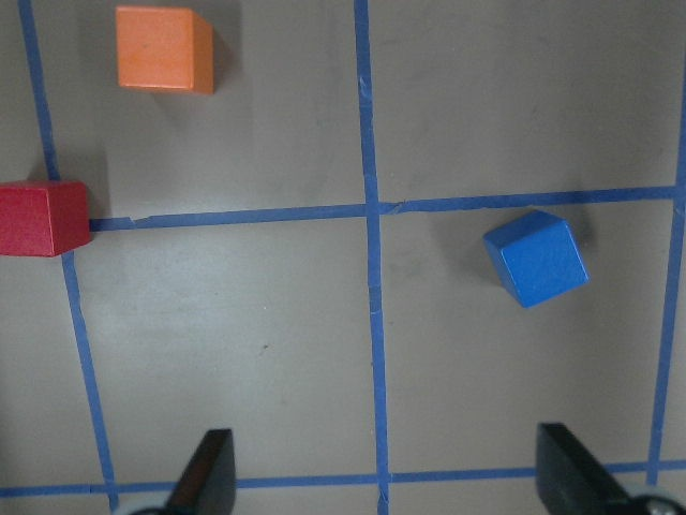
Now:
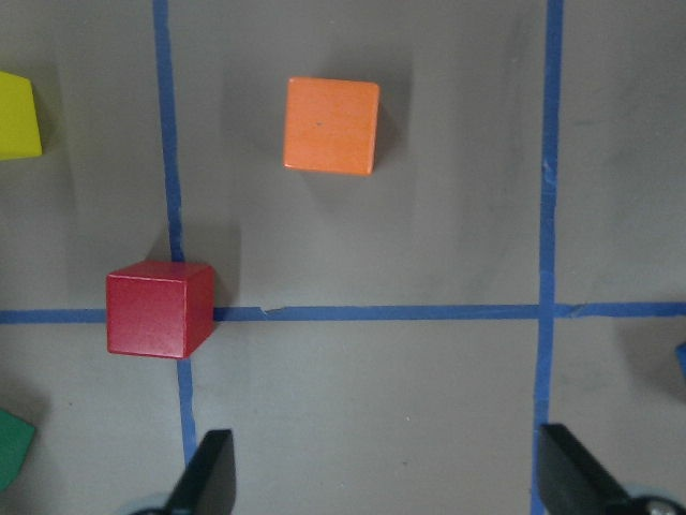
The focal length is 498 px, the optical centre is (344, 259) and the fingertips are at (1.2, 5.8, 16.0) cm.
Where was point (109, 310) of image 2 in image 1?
out of view
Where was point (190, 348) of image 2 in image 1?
[61, 248]
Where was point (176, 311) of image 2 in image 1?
[43, 215]
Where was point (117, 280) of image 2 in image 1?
out of view
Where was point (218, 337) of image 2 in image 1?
[96, 245]
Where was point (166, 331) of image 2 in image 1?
[37, 233]
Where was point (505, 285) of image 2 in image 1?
[336, 188]
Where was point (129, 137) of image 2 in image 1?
[1, 72]
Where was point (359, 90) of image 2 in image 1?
[175, 15]
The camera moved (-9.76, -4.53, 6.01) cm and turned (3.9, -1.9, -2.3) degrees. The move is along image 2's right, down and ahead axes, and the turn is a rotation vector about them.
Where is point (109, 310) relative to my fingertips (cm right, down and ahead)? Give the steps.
Match in image 1: out of view, so can't triangulate
Depth by eye ≈ 29.0 cm
Right of the camera = (x - centre x) × depth / focal length = (109 - 344) × 29.0 / 498 = -13.7 cm
Down from the camera = (y - centre y) × depth / focal length = (310 - 259) × 29.0 / 498 = 3.0 cm
Offset = (right, down, depth) - fingertips = (-13.7, 3.0, 29.0) - (1.2, 5.8, 16.0) = (-14.9, -2.8, 13.0) cm
If I closed now, would that point be between the fingertips? no
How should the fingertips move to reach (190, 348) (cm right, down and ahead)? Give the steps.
Match in image 1: (61, 248)
Lens distortion: small
Corrected for the turn = (61, 248) rotated by (-3.9, 1.9, 2.3) degrees = (82, 271)
Shift in x = 82 - 190 = -108 px
Pixels from centre = 82 - 344 = -262 px
Depth = (focal length × move right - pixels from centre × move ahead) / shift = (498 × (-9.76) - (-262) × 6.01) / (-108) = (-4860.48 - (-1574.62)) / (-108) = -3285.86 / (-108) = 30.4 cm
Right of the camera = (x - centre x) × depth / focal length = (190 - 344) × 30.4 / 498 = -9.4 cm
Down from the camera = (y - centre y) × depth / focal length = (348 - 259) × 30.4 / 498 = 5.4 cm
Offset = (right, down, depth) - fingertips = (-9.4, 5.4, 30.4) - (1.2, 5.8, 16.0) = (-10.6, -0.4, 14.4) cm
If I closed now, would that point be between the fingertips? no
